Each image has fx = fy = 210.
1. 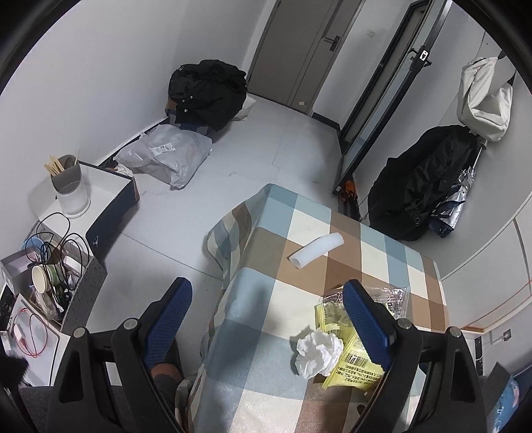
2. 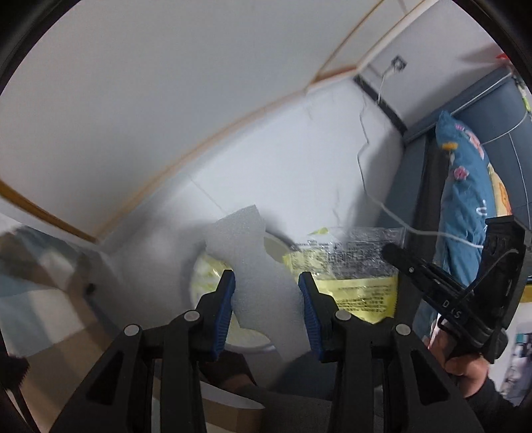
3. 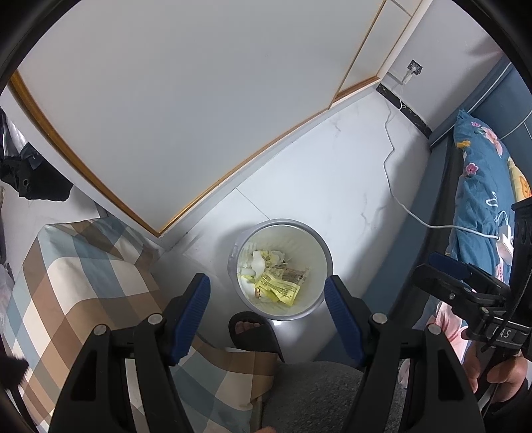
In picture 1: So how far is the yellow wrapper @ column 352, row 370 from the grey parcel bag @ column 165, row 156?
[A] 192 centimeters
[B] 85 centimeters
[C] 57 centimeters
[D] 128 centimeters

[B] 85 centimeters

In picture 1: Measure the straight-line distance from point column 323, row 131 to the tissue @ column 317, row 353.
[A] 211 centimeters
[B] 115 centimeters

[A] 211 centimeters

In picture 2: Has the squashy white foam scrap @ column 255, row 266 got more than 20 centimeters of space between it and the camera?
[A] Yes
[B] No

[B] No

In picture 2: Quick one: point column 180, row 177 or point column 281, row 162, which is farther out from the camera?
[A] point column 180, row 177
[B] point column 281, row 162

[B] point column 281, row 162

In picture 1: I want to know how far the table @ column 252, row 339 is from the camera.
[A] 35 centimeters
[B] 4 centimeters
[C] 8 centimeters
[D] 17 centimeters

[D] 17 centimeters

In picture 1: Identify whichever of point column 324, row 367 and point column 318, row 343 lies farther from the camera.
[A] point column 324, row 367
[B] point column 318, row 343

[B] point column 318, row 343

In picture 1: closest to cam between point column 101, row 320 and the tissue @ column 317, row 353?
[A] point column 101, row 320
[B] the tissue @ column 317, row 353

[B] the tissue @ column 317, row 353

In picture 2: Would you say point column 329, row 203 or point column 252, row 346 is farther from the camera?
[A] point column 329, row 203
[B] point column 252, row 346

[A] point column 329, row 203

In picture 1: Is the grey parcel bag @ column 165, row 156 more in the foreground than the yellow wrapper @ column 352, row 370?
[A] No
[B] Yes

[A] No

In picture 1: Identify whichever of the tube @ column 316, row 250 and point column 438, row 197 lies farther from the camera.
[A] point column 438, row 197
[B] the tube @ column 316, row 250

[A] point column 438, row 197

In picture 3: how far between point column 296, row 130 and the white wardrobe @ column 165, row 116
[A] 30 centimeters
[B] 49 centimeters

[B] 49 centimeters

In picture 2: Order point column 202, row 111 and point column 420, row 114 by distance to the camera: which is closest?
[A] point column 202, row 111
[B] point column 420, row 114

[A] point column 202, row 111

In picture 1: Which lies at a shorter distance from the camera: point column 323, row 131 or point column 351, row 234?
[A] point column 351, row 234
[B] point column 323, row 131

[A] point column 351, row 234

